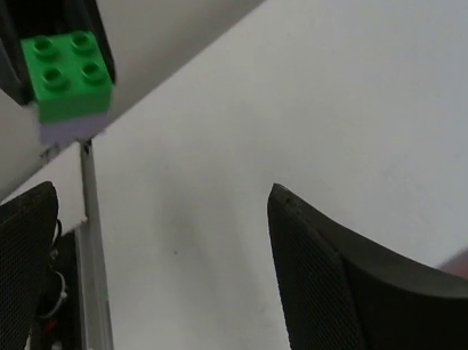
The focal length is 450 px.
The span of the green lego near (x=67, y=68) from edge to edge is 1.2 inches.
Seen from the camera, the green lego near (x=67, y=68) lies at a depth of 7.4 inches.
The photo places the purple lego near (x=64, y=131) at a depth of 8.0 inches.
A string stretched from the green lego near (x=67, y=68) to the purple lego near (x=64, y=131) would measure 1.2 inches.
